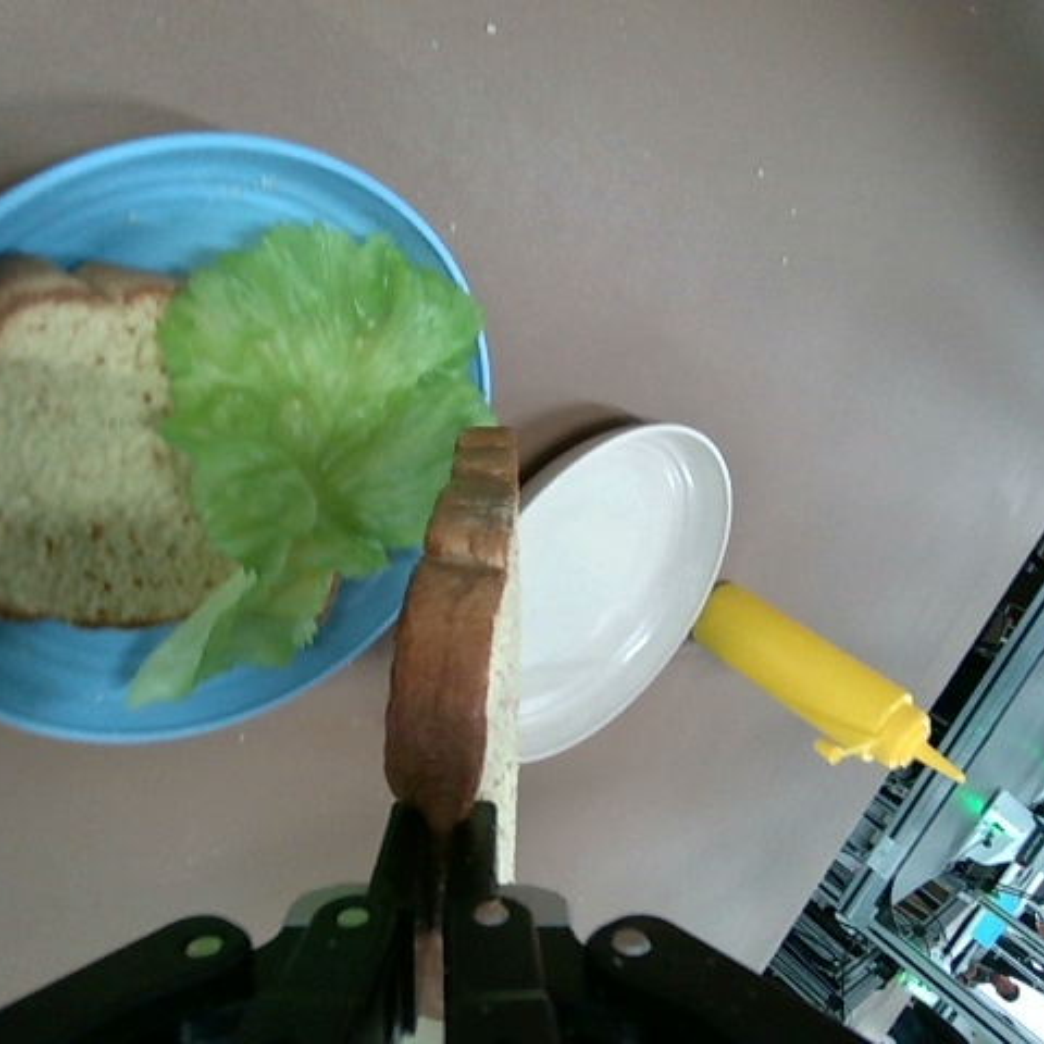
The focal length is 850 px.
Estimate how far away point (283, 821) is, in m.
0.409
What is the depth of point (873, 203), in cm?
49.1
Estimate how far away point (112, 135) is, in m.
0.227
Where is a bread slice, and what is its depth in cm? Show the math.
Location: (44, 501)
Opposite edges: (9, 256), (86, 625)
Span in pixels = √((86 - 9)² + (625 - 256)²) = 377 px
True span ≈ 11.0 cm
Depth = focal length × true span / span in pixels = 850 × 11.0 / 377 = 24.8 cm
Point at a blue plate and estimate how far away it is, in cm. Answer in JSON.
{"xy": [170, 201], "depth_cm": 23.4}
